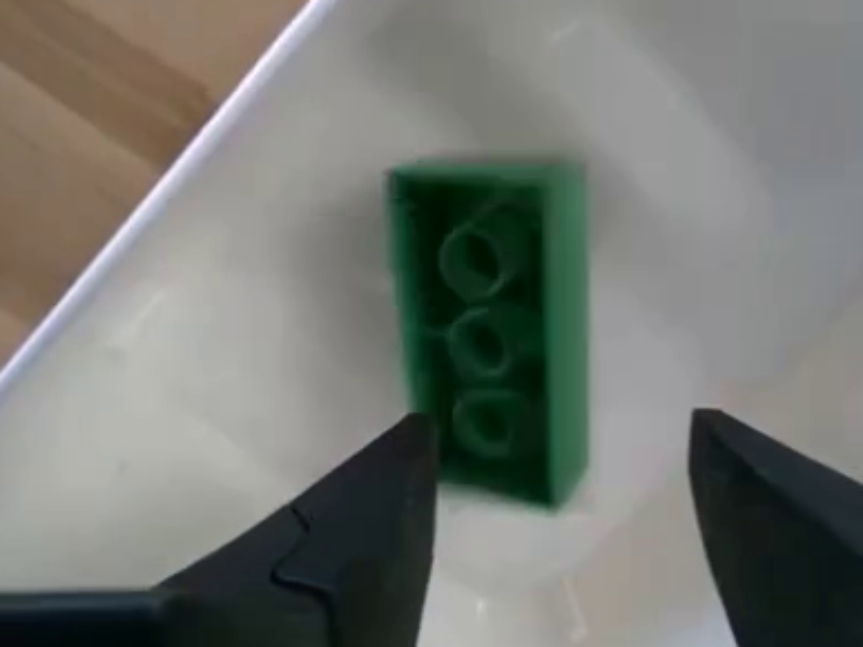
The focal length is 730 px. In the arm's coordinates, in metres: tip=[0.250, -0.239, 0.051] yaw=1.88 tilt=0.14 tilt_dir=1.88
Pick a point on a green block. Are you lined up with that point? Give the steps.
Green block: pixel (480, 317)
Spot straight below the gripper: (512, 304)
Offset right in the picture: about -0.012 m
Offset up in the picture: about 0.010 m
Picture right, in the arm's axes = (cos(yaw), sin(yaw)) = (cos(1.88), sin(1.88)) = (-0.304, 0.953)
Picture up, in the arm's axes = (-sin(yaw), cos(yaw)) = (-0.953, -0.304)
Move = offset right * picture right + offset up * picture up = -0.012 * (-0.304, 0.953) + 0.010 * (-0.953, -0.304) = (-0.006, -0.014) m
Goal = tip + move = (0.250, -0.239) + (-0.006, -0.014) = (0.244, -0.253) m
Length of the move = sqrt((-0.006)^2 + (-0.014)^2) = 0.015 m
Lined up (within 0.02 m)? 0.015 < 0.02, so yes
